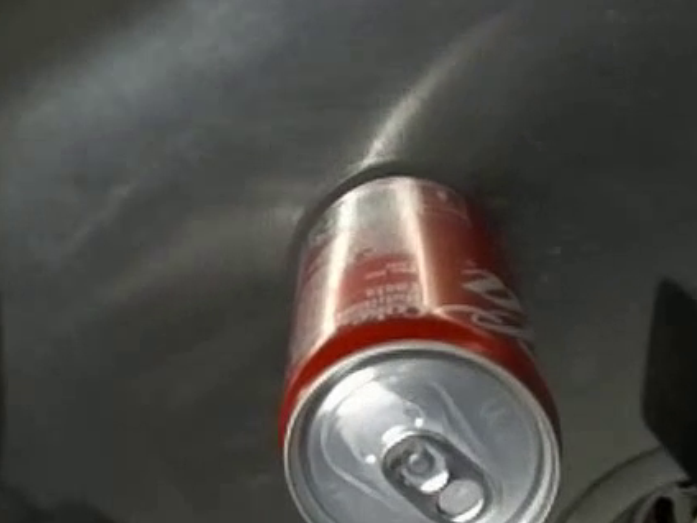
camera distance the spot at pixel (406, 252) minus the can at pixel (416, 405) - 4 centimeters
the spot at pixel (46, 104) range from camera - 33 centimeters
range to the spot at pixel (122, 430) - 37 centimeters
